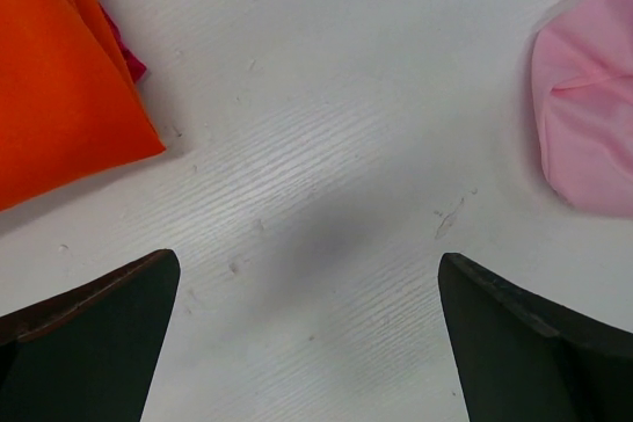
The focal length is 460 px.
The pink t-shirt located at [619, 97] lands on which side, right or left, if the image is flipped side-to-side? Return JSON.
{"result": "left"}
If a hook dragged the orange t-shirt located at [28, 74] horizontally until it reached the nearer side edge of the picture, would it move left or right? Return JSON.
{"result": "left"}
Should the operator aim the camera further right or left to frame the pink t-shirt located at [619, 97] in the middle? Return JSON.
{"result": "right"}
